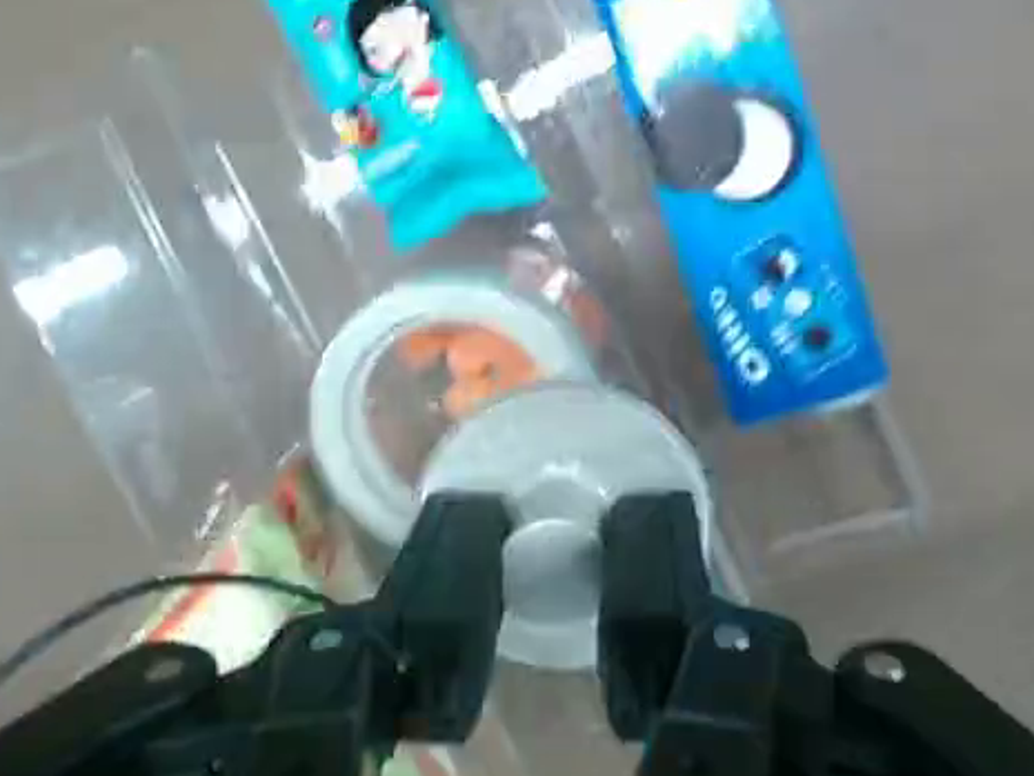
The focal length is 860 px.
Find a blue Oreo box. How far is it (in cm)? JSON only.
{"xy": [712, 90], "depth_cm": 30.3}
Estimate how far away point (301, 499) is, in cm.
25.3
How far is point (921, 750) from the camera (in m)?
0.087
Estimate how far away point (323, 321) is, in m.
0.406
